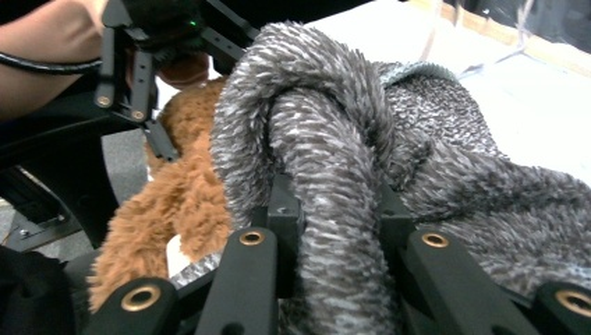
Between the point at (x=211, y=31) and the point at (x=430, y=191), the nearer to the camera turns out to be the point at (x=430, y=191).
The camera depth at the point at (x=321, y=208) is 7.5 centimeters.
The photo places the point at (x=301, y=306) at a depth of 7.0 centimeters.
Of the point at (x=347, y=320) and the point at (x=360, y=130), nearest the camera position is the point at (x=347, y=320).
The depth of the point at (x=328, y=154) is 7.9 centimeters.
